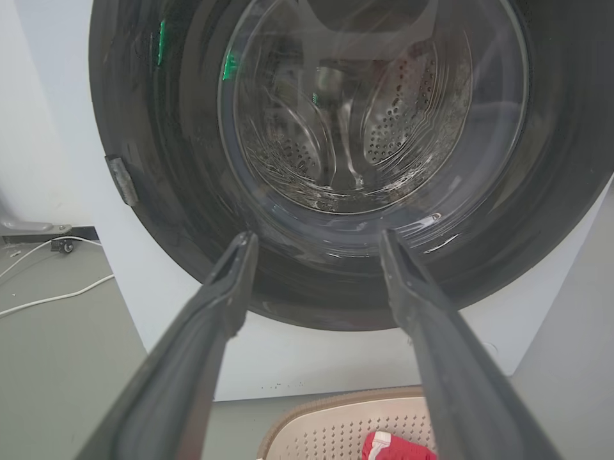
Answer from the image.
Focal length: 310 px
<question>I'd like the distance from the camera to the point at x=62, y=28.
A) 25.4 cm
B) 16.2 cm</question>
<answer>A</answer>
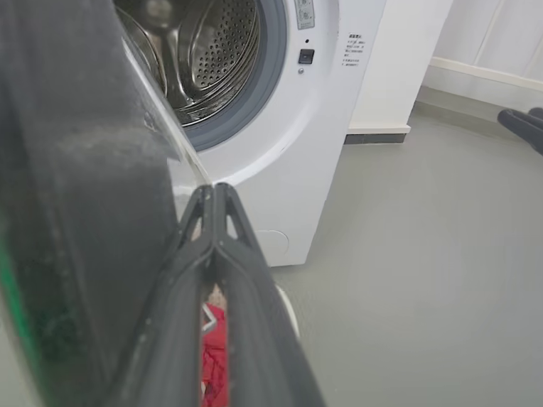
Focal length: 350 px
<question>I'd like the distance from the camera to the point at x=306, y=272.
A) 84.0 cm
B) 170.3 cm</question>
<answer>A</answer>
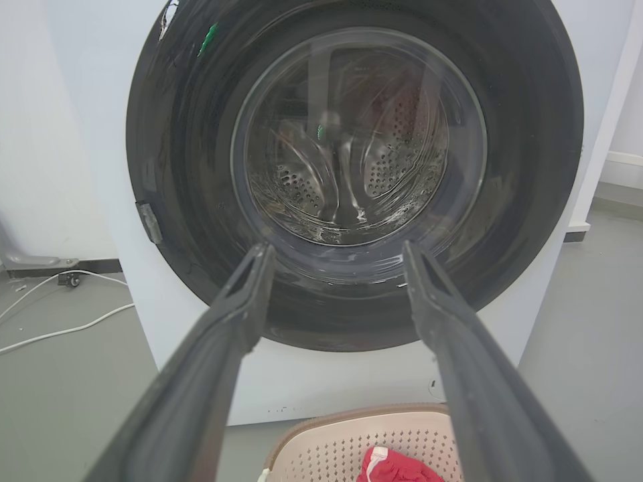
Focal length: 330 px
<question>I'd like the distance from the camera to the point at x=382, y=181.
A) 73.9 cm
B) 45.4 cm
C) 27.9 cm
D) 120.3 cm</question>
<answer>B</answer>
